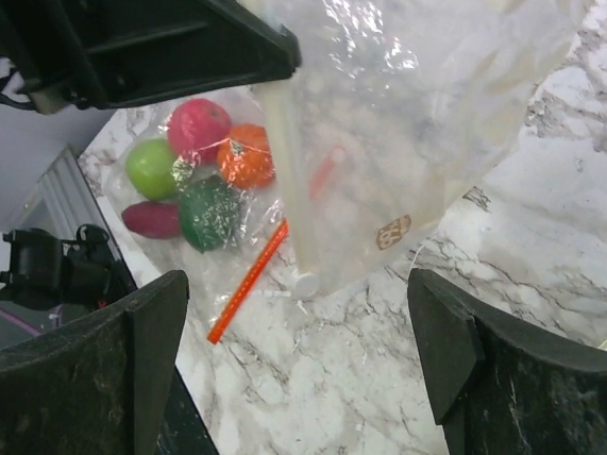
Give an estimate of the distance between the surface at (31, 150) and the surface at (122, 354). 0.765 m.
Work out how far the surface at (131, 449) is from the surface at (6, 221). 0.852 m.
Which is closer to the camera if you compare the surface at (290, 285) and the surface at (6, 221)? The surface at (290, 285).
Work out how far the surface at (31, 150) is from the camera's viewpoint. 0.717 m.
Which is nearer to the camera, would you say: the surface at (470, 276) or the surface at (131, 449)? The surface at (131, 449).
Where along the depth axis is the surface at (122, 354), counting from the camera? 0.097 m.
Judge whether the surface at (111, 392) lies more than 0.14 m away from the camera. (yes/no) No.
